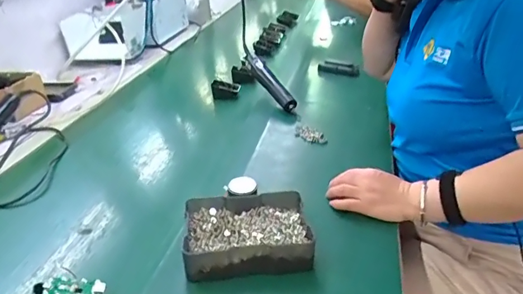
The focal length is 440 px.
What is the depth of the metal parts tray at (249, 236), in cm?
57.4
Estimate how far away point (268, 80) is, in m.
1.015
